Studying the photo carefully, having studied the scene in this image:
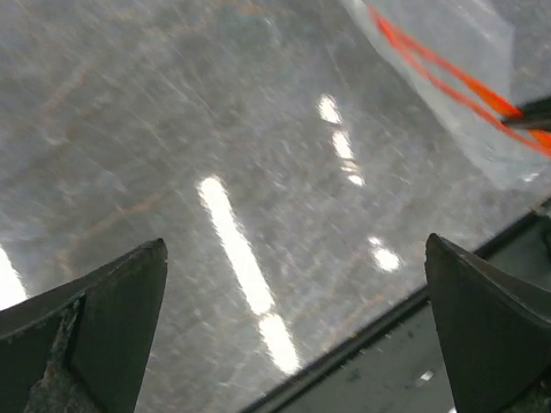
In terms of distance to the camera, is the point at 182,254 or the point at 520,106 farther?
the point at 182,254

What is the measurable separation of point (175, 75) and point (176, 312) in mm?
178

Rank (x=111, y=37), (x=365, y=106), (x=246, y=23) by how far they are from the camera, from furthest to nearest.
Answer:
1. (x=365, y=106)
2. (x=246, y=23)
3. (x=111, y=37)

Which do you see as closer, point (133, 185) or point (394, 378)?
point (133, 185)

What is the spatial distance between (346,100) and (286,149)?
78mm

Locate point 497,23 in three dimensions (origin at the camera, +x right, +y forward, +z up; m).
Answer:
(0.256, 0.498, 0.211)

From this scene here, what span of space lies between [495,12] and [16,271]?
1.750ft

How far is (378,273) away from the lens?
1.388 feet

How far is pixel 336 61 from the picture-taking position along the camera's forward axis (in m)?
0.404

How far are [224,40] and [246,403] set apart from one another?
0.290 meters

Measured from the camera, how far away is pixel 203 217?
353mm

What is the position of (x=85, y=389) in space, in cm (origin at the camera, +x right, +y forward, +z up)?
(-3.9, 9.6, -3.8)

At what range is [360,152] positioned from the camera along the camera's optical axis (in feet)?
1.359

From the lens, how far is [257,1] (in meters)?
0.371

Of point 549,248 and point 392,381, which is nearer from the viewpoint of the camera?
point 392,381

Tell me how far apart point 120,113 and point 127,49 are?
0.157 ft

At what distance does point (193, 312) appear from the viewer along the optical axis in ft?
1.145

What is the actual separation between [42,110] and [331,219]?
0.239 m

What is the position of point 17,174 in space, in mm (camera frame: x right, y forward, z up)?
(-167, 300, 21)

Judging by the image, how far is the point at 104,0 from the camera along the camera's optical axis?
322 mm

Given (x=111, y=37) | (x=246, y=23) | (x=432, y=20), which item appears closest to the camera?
(x=111, y=37)

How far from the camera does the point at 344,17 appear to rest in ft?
1.338

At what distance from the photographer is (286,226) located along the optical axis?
382 millimetres
